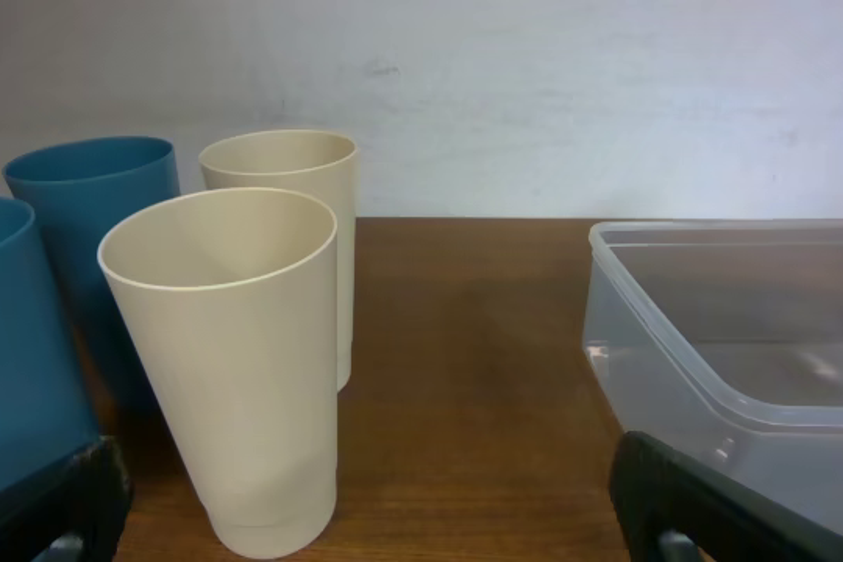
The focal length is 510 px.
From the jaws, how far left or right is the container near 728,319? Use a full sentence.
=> The lateral move that lines the hand up with the container near 728,319 is 27.1 centimeters to the right.
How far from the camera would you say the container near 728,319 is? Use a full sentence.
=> The container near 728,319 has a depth from the camera of 38.6 centimeters.
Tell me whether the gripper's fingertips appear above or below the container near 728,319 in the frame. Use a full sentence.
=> In the frame, the gripper's fingertips are below the container near 728,319.
